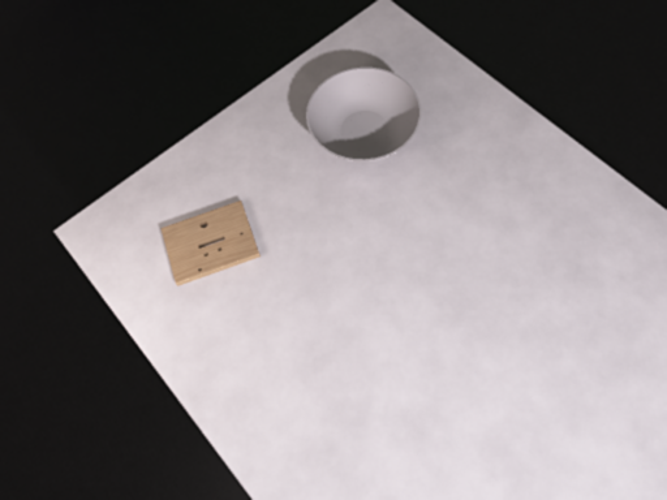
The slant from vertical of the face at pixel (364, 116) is 89 degrees.
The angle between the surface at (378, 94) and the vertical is 46 degrees.
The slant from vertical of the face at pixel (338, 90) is 37 degrees.
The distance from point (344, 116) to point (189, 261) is 13 inches.
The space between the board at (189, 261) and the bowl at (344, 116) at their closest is 5 inches.
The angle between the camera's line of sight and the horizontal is 65 degrees.
